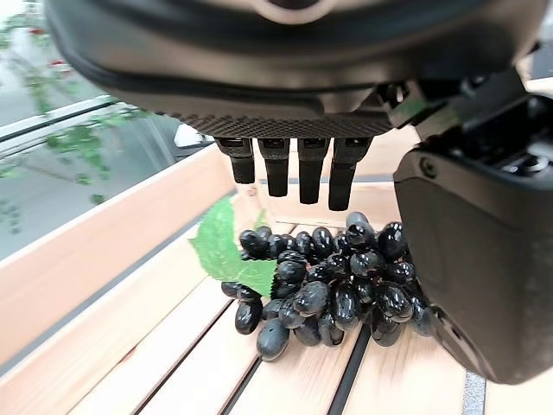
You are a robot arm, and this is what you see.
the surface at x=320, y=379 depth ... 18 centimetres.
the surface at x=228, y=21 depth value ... 5 centimetres.
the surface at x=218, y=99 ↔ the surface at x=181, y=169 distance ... 28 centimetres.
